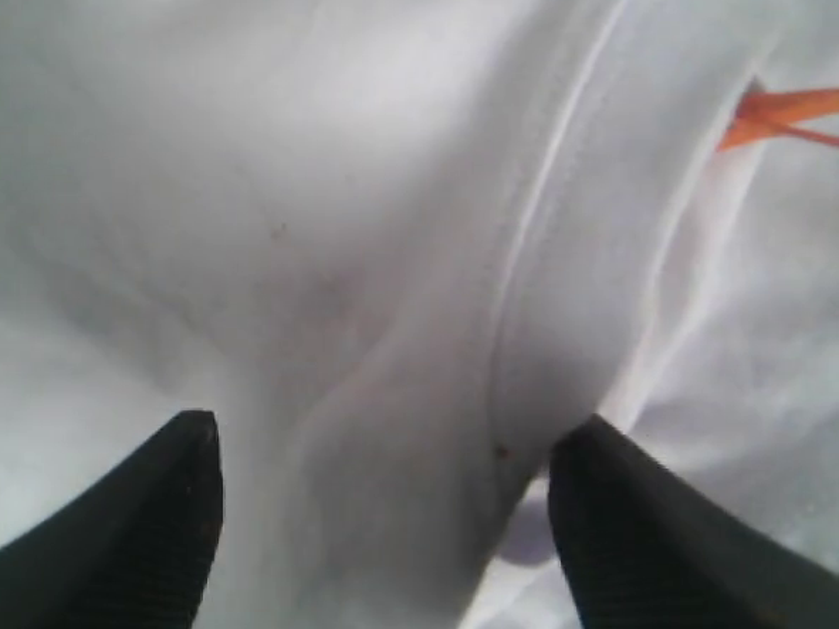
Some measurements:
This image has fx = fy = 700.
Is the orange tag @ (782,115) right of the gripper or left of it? right
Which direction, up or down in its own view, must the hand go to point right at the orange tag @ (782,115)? up
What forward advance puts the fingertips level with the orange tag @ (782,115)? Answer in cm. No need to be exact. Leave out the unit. 2
